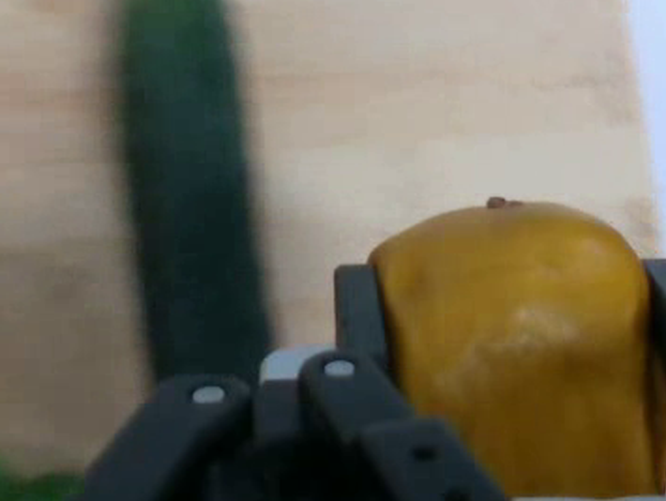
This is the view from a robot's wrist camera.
### I want to know how far the mango at column 522, row 351 is from the camera.
about 17 centimeters

### Check whether the distance from the camera to the cucumber at column 186, row 196 is below 20 centimeters.
nope

### distance from the cucumber at column 186, row 196 to the spot at pixel column 269, row 349?
about 5 centimeters

### I'd like to know which is nearer the camera: the spot at pixel column 383, row 57 or the spot at pixel column 227, row 368.
the spot at pixel column 227, row 368

### How far from the camera would you say the spot at pixel column 60, row 151 is?
about 35 centimeters

### Give me the depth of the spot at pixel column 237, row 60.
about 32 centimeters

### Judge whether the spot at pixel column 269, row 349 lies more than 15 centimeters away from the camera.
yep

### For the log: distance between the mango at column 522, row 351 and the spot at pixel column 79, row 475?
about 21 centimeters

